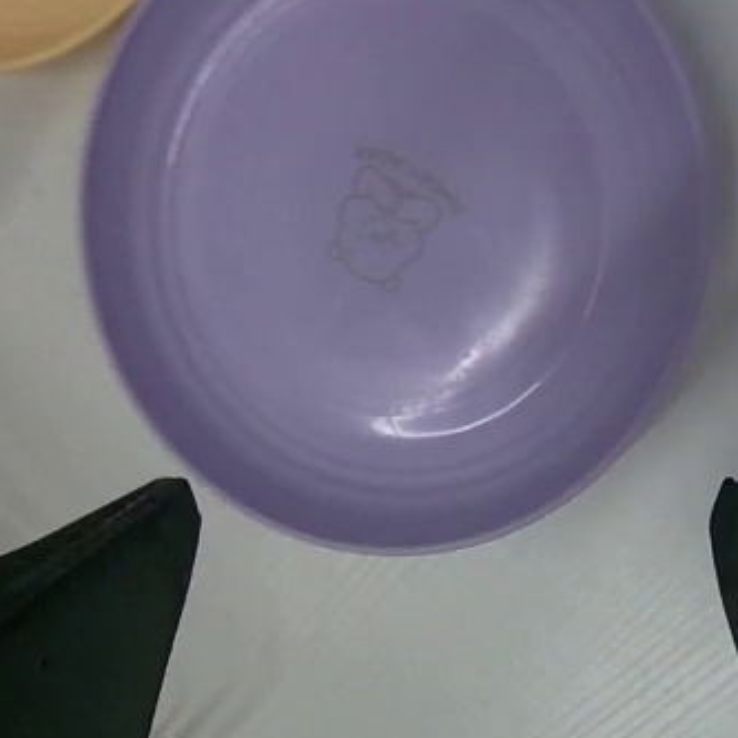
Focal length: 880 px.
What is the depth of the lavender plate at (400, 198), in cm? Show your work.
Actual size ≈ 20.2 cm
Opposite edges: (85, 209), (710, 209)
Apparent size = 710 − 85 = 625 px
Distance from the camera = focal length × actual size ÷ apparent size = 880 × 20.2 ÷ 625 = 28.4 cm
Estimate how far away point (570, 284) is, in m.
0.270
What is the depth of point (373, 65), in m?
0.282
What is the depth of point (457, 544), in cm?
26.8
